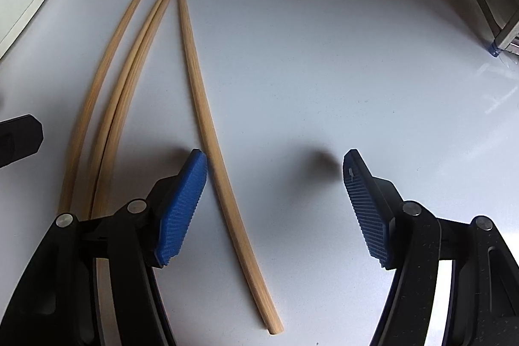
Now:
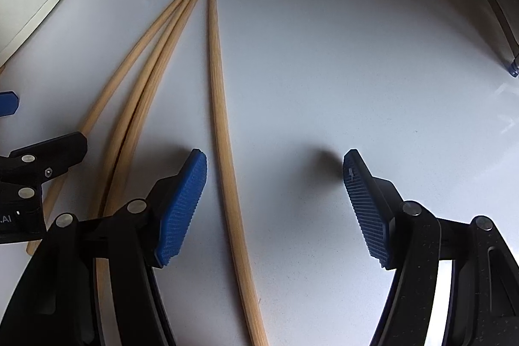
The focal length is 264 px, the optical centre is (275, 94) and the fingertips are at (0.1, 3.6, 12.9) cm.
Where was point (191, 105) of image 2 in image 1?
[172, 104]
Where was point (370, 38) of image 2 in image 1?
[351, 26]
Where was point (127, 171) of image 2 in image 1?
[111, 171]
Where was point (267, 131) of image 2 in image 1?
[255, 129]
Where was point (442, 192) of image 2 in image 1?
[428, 175]
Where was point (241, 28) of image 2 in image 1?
[221, 23]
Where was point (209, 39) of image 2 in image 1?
[183, 36]
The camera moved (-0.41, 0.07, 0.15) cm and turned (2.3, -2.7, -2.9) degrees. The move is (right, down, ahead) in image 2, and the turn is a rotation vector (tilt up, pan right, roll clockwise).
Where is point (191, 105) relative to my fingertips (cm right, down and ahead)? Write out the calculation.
Same point in image 1: (172, 104)
Lens distortion: small
Corrected for the turn = (172, 104) rotated by (-2.3, 2.7, 2.9) degrees = (185, 110)
Shift in x = 185 - 191 = -6 px, too small to triangulate
Estimated depth ~ 14.2 cm
Right of the camera ~ -4.7 cm
Down from the camera ~ 0.7 cm
From the fingertips = (right, down, depth) - fingertips = (-4.7, 0.7, 14.2) - (0.1, 3.6, 12.9) = (-4.8, -2.9, 1.3) cm
Between the fingers? no
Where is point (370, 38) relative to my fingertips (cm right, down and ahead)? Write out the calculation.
Same point in image 1: (351, 26)
Lens distortion: small
Corrected for the turn = (351, 26) rotated by (-2.3, 2.7, 2.9) degrees = (367, 41)
Shift in x = 367 - 370 = -3 px, too small to triangulate
Estimated depth ~ 17.2 cm
Right of the camera ~ 6.6 cm
Down from the camera ~ -3.9 cm
From the fingertips = (right, down, depth) - fingertips = (6.6, -3.9, 17.2) - (0.1, 3.6, 12.9) = (6.5, -7.5, 4.3) cm
Between the fingers? no
